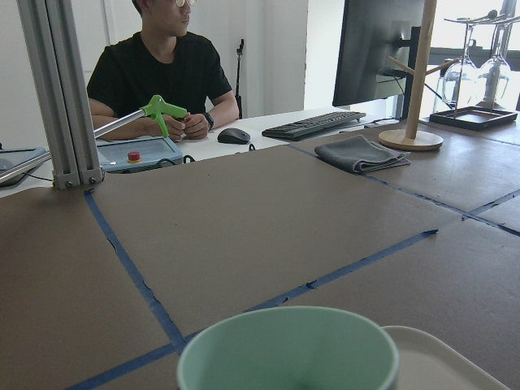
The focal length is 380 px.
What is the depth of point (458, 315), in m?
0.314
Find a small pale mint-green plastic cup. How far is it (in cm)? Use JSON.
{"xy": [295, 347], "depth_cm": 17.7}
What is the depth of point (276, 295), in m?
0.340
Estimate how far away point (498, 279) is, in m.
0.360
